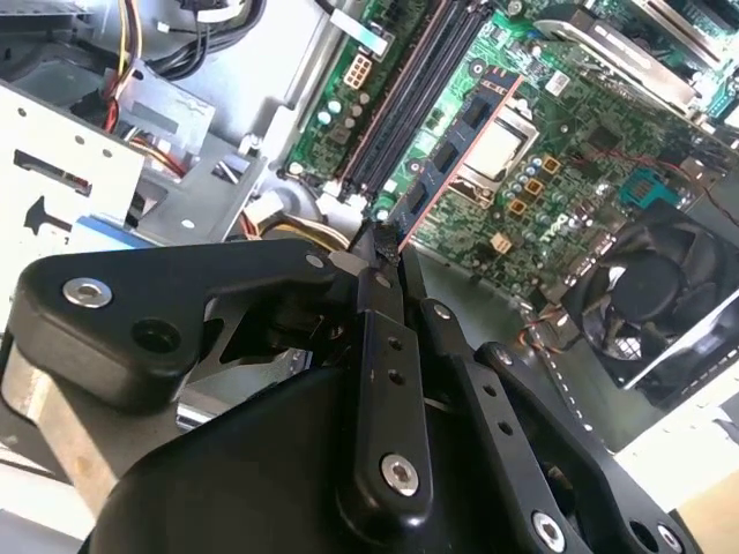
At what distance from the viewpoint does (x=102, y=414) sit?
0.064 meters

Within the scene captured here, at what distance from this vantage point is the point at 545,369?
0.320 m

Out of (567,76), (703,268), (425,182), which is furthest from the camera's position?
(567,76)

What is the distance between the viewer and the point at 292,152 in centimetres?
32.2

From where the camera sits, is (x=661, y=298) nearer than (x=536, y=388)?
No

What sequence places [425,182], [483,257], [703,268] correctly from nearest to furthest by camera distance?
1. [425,182]
2. [703,268]
3. [483,257]

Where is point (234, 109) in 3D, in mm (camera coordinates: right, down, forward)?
(-94, -118, 322)

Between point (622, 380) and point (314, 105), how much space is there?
0.848 feet

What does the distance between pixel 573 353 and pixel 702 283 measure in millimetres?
108

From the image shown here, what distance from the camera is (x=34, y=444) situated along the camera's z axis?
0.238 ft

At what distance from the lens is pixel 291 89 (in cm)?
31.5

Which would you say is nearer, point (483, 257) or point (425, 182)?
point (425, 182)

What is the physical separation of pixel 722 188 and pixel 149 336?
343 mm

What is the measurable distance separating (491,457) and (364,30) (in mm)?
261

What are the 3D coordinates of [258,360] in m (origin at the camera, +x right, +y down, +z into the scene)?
(-0.025, 0.020, 0.106)

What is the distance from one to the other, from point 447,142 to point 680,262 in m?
0.187

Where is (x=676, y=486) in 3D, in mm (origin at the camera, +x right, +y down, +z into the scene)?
(375, 256, 550)

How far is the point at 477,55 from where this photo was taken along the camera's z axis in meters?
0.292

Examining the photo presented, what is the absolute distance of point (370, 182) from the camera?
327 millimetres

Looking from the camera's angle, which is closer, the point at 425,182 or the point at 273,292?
the point at 273,292

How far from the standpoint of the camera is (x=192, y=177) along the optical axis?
0.257 meters

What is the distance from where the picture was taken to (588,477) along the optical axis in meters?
0.086

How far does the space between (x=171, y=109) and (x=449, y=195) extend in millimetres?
195
